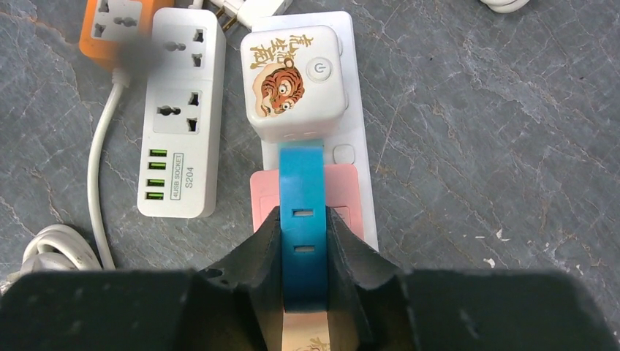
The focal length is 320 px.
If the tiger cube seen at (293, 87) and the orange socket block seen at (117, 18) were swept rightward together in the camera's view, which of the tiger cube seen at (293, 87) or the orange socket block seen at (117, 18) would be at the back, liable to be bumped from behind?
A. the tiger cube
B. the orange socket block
B
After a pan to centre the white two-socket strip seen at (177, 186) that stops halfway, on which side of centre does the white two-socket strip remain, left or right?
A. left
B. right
A
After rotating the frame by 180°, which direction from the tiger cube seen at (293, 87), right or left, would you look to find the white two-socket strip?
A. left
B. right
B
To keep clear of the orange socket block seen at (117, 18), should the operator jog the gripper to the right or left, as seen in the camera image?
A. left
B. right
B
